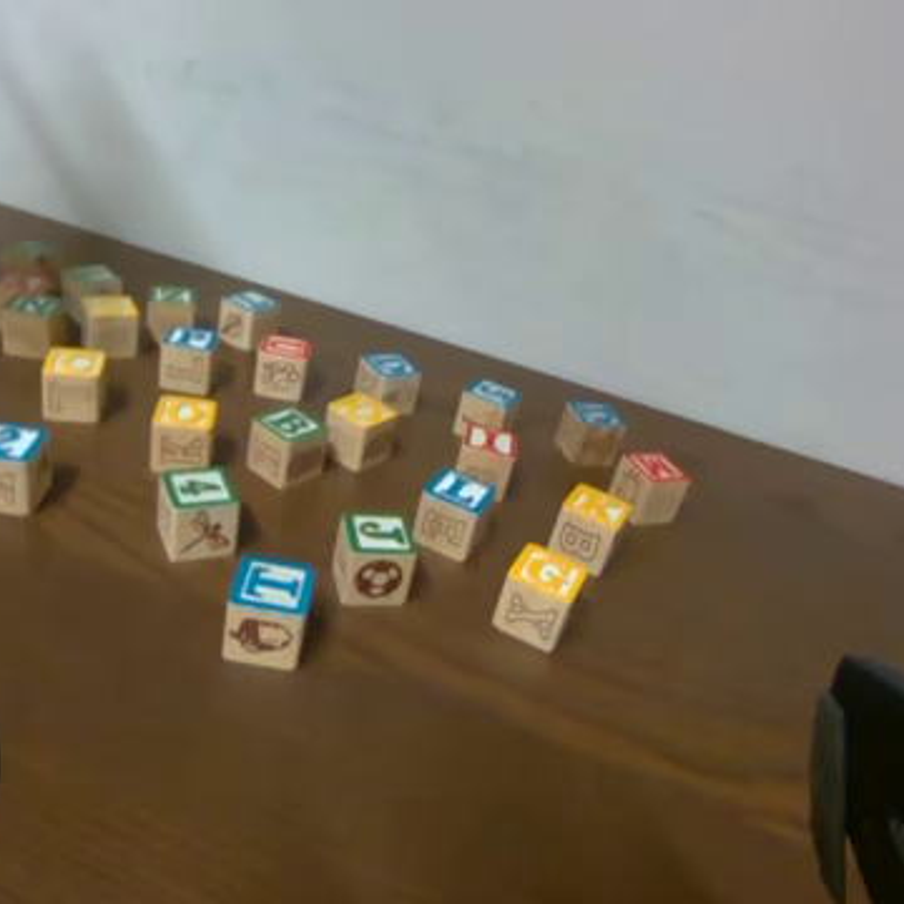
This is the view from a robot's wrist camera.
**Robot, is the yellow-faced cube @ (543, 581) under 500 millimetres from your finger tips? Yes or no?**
Yes

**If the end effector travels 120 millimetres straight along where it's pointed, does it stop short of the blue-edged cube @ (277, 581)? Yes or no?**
Yes

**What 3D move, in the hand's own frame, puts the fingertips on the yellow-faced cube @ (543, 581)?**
2.5 inches right, then 5.1 inches down, then 9.1 inches forward

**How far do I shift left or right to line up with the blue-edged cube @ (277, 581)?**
1.9 inches left

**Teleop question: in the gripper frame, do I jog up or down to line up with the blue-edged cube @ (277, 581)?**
Down

